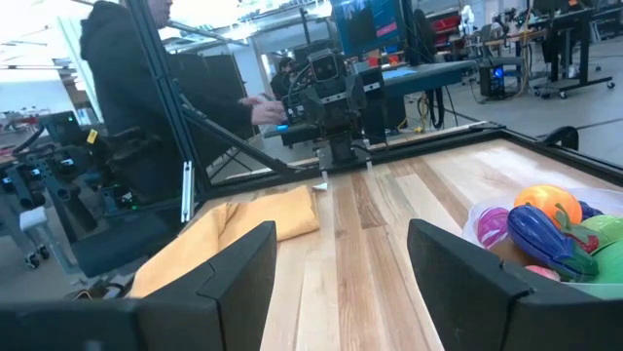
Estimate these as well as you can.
Work out whether, in its camera frame, the gripper shifts up or down to point straight at the glossy purple eggplant @ (539,239).
down

How far forward is the glossy purple eggplant @ (539,239), measured from the fingertips along where the gripper points? (Unit: cm) Round it.
13 centimetres

Identify whether the glossy purple eggplant @ (539,239) is left or right of the gripper in the image.
right

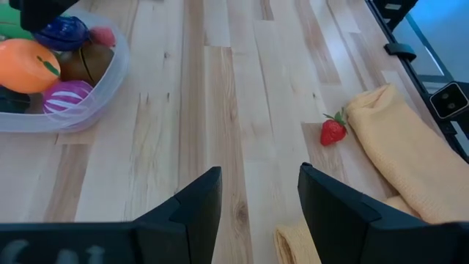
How far forward is the yellow cloth @ (414,158), measured from the fingertips along where the gripper points? (Unit: cm) Round it.
18 centimetres

Identify whether the yellow cloth @ (414,158) is left or right of the gripper in the image.
right

